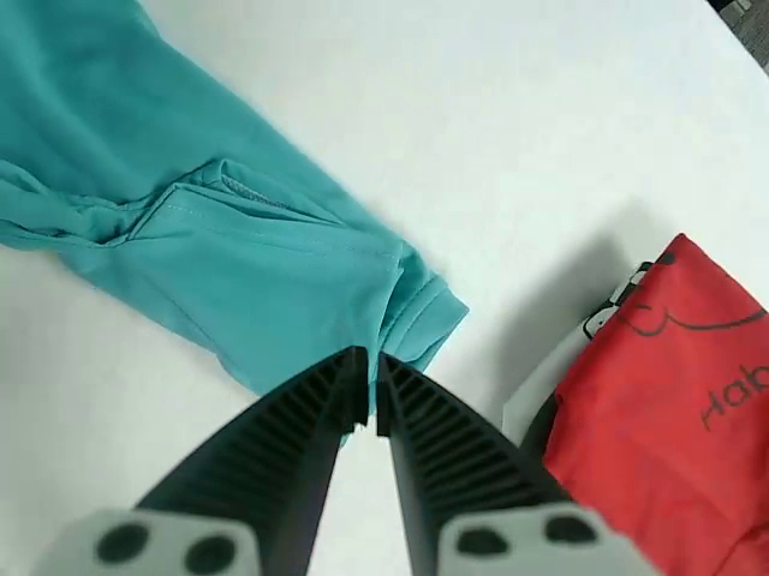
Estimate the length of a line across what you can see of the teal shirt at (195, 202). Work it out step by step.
Physical size ≈ 11.4 cm
Edges: (113, 295), (267, 123)
Size in pixels = √((267 - 113)² + (295 - 123)²) = 231 px
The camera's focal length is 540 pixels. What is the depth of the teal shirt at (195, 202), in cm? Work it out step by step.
Depth = focal length × physical size / size in pixels = 540 × 11.4 / 231 = 26.6 cm
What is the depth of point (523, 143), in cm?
30.9
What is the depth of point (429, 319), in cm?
29.3
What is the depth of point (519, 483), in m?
0.09
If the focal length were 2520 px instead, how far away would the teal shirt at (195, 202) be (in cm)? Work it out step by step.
Depth = focal length × physical size / size in pixels = 2520 × 11.4 / 231 = 124.4 cm
